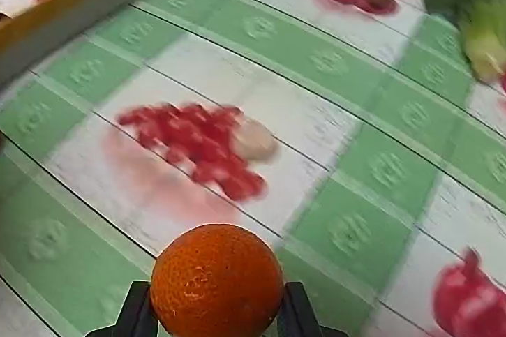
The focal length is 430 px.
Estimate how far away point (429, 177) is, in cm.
23.1
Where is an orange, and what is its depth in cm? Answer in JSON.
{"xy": [216, 295], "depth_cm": 9.9}
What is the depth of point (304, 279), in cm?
20.1
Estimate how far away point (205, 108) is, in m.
0.254
